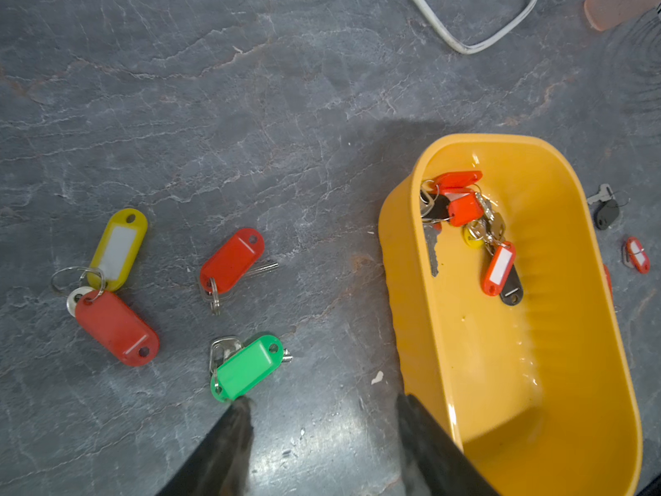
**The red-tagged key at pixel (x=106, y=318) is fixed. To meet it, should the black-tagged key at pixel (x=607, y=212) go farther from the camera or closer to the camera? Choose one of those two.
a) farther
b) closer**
b)

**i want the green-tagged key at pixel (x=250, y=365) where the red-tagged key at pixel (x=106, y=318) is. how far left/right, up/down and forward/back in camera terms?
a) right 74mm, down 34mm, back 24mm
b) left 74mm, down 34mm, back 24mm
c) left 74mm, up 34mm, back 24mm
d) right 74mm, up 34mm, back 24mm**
c)

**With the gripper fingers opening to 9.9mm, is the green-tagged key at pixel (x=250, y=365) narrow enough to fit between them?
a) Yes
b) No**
b)

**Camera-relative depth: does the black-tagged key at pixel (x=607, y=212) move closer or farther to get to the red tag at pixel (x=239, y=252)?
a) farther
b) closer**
b)

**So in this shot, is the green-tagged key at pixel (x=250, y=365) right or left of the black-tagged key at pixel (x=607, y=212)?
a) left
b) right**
a)

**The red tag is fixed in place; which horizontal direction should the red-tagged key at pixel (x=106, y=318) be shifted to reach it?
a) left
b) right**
b)

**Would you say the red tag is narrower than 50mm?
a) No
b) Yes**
b)

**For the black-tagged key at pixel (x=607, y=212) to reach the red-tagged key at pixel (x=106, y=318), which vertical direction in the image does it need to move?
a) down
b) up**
a)

